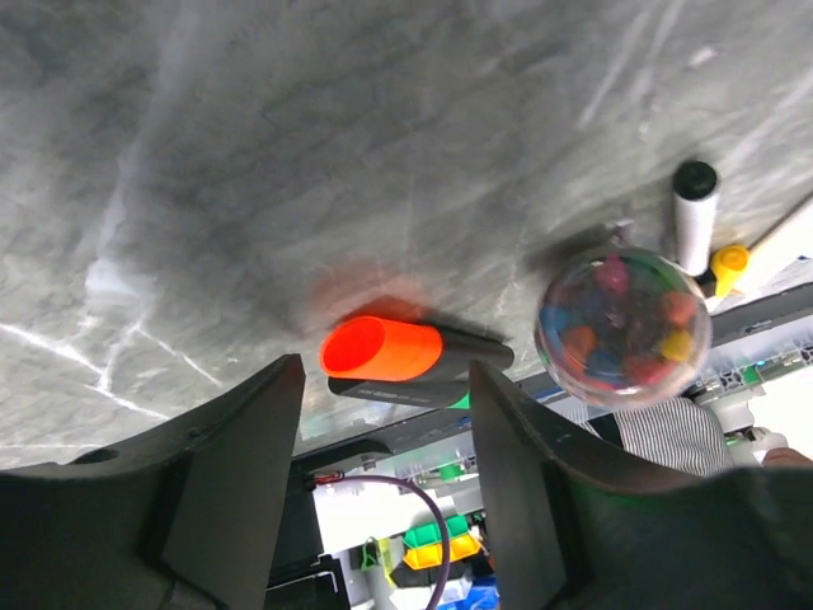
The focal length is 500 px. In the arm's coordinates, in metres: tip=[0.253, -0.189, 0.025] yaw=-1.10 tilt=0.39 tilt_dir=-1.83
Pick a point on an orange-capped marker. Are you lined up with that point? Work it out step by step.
Orange-capped marker: at (381, 350)
Going straight down, the gripper lands at: (384, 366)
Offset right in the image ~ 0.000 m
Offset up in the image ~ 0.009 m
Image right, in the arm's axes = (cos(yaw), sin(yaw)) = (cos(-1.10), sin(-1.10)) = (0.454, -0.891)
Image up, in the arm's axes = (-sin(yaw), cos(yaw)) = (0.891, 0.454)
Move = offset right * image right + offset up * image up = 0.000 * (0.454, -0.891) + 0.009 * (0.891, 0.454) = (0.008, 0.004) m
New position = tip + move = (0.253, -0.189) + (0.008, 0.004) = (0.261, -0.185) m
Length of the move = sqrt(0.008**2 + 0.004**2) = 0.009 m
Lined up (within 0.02 m)? 0.009 < 0.02, so yes
